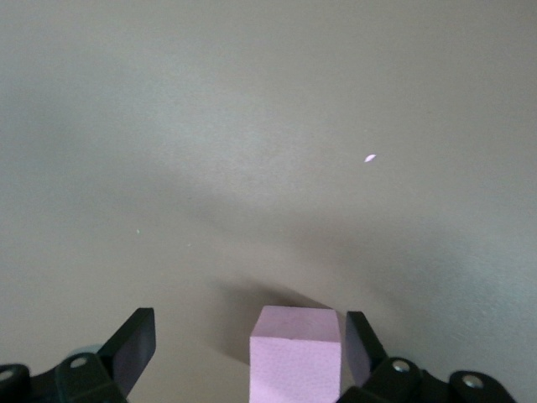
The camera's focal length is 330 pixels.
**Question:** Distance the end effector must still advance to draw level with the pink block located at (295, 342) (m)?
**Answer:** 0.047

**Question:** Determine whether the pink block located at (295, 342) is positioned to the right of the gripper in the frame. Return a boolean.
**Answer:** True

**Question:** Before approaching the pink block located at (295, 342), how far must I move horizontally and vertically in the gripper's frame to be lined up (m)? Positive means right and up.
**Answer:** (0.026, -0.032)

